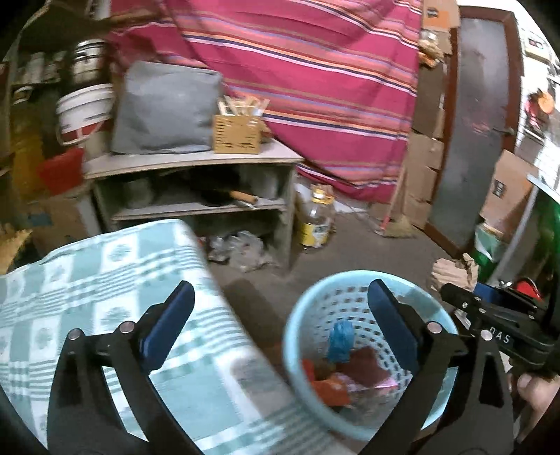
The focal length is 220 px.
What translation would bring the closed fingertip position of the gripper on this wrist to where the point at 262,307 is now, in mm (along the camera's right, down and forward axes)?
(-70, 308, 704)

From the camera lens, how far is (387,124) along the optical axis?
112.1cm

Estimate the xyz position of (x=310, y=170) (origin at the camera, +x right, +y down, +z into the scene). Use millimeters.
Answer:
(172, -296, 1187)

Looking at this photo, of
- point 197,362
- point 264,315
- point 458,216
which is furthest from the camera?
point 458,216

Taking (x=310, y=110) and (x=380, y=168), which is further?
(x=380, y=168)

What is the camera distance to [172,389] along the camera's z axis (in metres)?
0.153

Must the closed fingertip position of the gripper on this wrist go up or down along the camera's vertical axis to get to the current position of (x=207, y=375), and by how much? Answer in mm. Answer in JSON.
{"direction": "down", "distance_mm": 125}

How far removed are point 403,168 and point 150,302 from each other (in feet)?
5.174

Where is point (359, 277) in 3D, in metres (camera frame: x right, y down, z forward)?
(0.120, 0.082, 0.303)

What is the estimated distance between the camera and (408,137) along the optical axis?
1.257 metres

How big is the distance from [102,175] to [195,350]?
67.4 centimetres

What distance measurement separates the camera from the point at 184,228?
40.8 centimetres

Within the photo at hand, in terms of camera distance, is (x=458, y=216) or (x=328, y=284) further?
(x=458, y=216)

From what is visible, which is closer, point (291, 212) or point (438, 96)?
point (291, 212)

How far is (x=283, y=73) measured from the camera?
2.731 ft

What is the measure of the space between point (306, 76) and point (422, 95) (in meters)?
0.963

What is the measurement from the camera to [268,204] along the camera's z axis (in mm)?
804

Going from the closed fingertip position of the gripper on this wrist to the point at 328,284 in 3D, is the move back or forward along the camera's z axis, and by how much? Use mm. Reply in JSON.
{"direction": "forward", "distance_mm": 152}

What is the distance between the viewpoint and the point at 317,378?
0.988 ft

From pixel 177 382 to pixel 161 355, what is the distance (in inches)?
6.23

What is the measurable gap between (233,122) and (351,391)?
75.3 cm

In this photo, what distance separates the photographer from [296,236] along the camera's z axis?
1185 millimetres

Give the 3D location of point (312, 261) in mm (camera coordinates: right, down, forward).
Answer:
(166, 198, 1082)

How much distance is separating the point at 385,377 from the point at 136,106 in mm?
1016

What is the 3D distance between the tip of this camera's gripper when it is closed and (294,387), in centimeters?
12.5

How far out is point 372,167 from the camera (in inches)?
49.73

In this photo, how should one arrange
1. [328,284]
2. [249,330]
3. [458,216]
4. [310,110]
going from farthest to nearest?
[458,216], [310,110], [249,330], [328,284]
